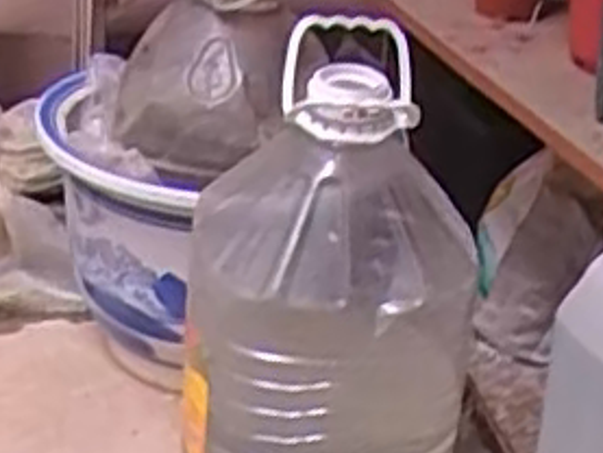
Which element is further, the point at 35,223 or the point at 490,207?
the point at 35,223

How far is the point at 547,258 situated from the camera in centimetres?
137.1

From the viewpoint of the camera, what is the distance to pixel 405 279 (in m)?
1.018

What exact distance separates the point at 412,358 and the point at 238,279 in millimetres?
170

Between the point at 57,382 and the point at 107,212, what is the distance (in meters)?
0.281

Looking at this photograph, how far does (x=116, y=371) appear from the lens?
151.3 centimetres

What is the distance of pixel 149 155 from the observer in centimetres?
130.0

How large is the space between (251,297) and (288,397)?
10.4cm

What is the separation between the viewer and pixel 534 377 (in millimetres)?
1311

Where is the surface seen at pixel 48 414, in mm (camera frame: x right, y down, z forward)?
(-289, 216, 1409)

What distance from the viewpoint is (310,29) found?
106.6cm

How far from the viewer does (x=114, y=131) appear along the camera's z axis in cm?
129.4

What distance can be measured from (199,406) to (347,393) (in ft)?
0.490

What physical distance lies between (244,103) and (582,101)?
14.77 inches

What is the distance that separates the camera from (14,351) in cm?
151.8

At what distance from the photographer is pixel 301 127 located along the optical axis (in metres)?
1.009

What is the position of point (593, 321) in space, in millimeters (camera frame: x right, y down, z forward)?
(251, 81, 1031)

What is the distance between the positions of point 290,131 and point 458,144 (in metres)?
0.404

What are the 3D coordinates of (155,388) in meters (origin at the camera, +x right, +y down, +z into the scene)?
(-0.174, 0.194, 1.464)
